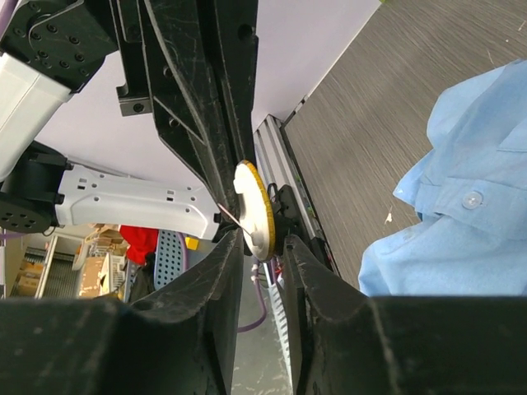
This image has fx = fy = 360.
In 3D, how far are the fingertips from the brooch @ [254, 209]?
1.6 cm.
